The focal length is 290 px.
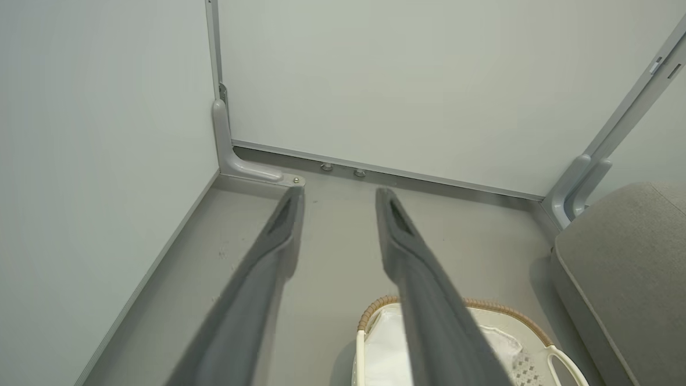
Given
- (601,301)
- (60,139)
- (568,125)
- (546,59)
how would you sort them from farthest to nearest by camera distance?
(568,125), (546,59), (601,301), (60,139)

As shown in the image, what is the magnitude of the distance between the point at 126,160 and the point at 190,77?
0.575ft

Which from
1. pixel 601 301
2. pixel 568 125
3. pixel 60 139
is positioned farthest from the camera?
pixel 568 125

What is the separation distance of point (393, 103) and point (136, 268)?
0.570 m

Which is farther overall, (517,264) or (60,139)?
(517,264)

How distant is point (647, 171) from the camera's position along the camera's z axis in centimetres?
73.5

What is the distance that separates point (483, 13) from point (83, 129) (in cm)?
64.1

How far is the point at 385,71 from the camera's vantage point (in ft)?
1.966

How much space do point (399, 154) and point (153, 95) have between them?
54.6 centimetres

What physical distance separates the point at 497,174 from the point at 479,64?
1.013ft

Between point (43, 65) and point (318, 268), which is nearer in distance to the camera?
point (43, 65)

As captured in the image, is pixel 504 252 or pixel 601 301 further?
pixel 504 252

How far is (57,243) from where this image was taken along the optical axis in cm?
25.4

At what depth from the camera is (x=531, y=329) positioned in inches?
16.46

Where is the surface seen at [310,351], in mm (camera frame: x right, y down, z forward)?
(-53, 254, 465)

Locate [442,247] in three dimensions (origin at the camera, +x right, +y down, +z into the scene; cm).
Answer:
(23.4, 12.8, 68.8)

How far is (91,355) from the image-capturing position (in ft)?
1.072

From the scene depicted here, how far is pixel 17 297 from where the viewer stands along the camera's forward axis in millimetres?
221

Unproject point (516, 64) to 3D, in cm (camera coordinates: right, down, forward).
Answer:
(35.6, -26.3, 58.3)

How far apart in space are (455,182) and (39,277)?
2.652 feet

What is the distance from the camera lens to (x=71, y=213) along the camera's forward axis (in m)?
0.264

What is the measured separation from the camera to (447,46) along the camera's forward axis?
56.4cm

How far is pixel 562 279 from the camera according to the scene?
1.897 feet
